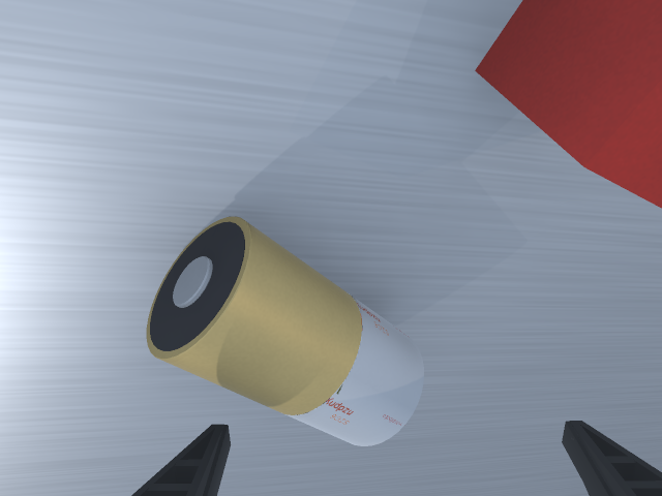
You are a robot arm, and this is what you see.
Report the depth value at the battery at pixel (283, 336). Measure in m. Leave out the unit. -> 0.101
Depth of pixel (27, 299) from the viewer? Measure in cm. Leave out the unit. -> 12.0
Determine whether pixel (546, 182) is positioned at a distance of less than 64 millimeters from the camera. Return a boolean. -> false
